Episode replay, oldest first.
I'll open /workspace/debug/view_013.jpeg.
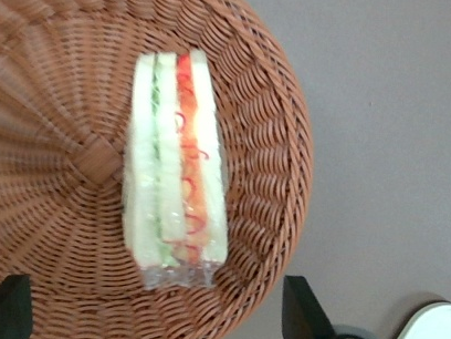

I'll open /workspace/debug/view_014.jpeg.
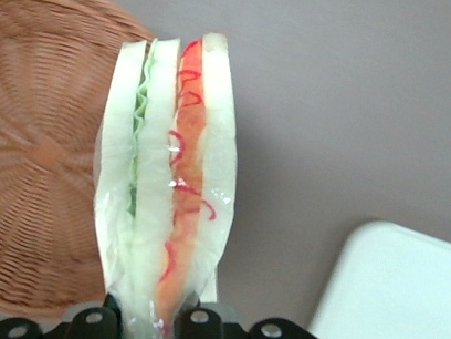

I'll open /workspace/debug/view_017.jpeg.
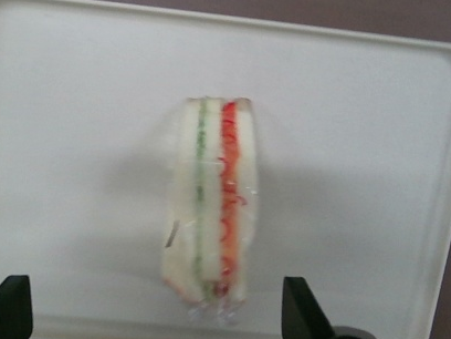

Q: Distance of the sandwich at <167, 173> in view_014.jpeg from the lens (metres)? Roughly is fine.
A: 0.15 meters from the camera.
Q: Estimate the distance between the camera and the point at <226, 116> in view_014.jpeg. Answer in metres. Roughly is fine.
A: Depth: 0.16 meters.
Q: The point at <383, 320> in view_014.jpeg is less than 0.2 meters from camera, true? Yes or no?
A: No.
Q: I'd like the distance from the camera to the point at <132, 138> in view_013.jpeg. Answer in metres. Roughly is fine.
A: 0.25 meters from the camera.
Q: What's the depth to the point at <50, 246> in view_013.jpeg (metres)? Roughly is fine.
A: About 0.32 meters from the camera.
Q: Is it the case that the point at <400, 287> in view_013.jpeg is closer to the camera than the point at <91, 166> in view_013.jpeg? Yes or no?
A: No.
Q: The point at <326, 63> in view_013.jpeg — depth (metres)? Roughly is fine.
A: I'd say 0.34 meters.
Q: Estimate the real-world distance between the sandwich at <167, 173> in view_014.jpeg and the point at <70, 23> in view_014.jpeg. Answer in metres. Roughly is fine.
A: Close to 0.26 meters.
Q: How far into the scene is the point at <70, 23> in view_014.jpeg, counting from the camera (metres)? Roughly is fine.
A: It's about 0.35 meters away.
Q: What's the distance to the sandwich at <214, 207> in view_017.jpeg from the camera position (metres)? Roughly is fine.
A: The sandwich at <214, 207> in view_017.jpeg sits about 0.27 meters away.
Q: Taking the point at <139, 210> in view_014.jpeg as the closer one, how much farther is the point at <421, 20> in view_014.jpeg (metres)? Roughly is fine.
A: 0.24 meters.
